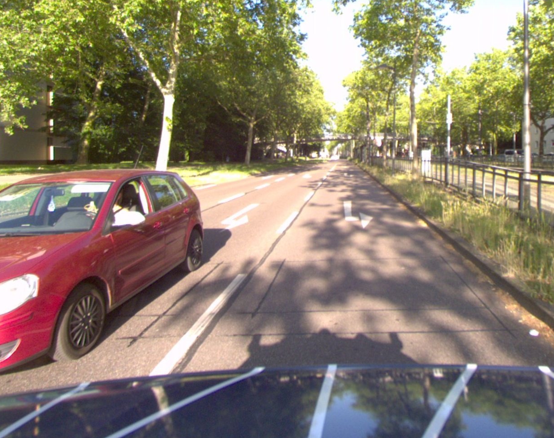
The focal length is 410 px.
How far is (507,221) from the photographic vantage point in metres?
7.43

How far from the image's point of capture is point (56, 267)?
11.7 ft

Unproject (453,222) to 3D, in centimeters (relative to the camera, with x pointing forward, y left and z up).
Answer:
(729, -325, -7)

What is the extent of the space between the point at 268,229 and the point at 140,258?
550cm

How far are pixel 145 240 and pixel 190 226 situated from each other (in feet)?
3.93

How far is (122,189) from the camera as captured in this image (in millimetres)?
4773

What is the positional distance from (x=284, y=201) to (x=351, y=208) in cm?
351

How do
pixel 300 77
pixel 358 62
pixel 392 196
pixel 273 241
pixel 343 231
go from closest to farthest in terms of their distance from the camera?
pixel 273 241
pixel 343 231
pixel 392 196
pixel 358 62
pixel 300 77

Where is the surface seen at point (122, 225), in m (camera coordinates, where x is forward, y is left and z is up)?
(4.95, 1.69, -0.05)

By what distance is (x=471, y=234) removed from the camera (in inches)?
281

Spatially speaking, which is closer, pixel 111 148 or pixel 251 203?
pixel 251 203

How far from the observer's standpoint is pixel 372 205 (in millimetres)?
12853

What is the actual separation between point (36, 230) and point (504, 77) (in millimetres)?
43886

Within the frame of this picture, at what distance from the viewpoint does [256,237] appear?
8997 mm

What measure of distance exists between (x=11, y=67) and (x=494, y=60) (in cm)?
3874

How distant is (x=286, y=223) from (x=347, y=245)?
307cm

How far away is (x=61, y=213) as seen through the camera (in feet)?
17.3

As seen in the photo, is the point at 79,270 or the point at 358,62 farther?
the point at 358,62

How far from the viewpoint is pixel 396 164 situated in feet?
85.2

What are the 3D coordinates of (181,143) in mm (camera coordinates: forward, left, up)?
(46363, 10313, 8426)

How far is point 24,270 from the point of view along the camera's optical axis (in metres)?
3.55

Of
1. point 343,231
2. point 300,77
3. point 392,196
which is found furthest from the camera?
point 300,77
